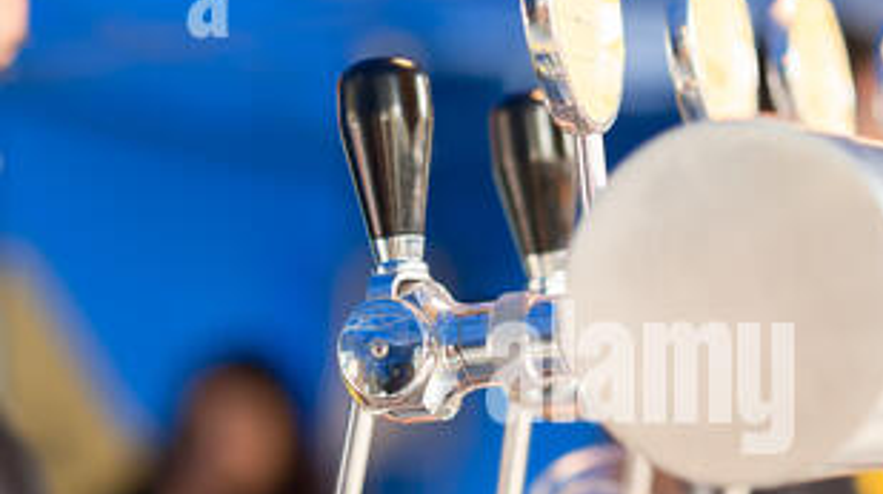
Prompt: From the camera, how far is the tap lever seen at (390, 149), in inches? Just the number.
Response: 38

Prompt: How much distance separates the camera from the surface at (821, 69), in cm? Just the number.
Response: 119

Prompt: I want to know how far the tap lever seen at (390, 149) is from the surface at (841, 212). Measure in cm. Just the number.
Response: 26

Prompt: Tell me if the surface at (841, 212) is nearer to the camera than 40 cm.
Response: No

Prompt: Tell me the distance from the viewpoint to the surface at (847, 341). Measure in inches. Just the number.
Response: 30

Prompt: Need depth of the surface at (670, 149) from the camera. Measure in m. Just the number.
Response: 0.79

